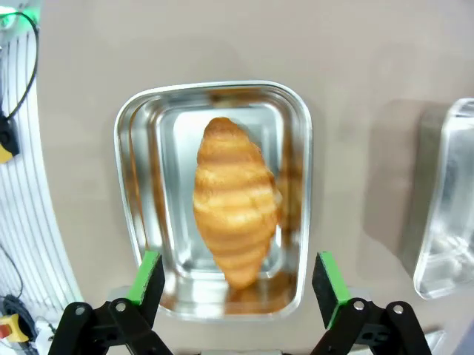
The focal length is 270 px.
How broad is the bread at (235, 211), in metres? 0.066
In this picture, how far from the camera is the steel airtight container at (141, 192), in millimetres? 199
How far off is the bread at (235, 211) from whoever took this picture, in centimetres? 18.4
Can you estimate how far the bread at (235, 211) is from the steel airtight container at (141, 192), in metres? 0.075
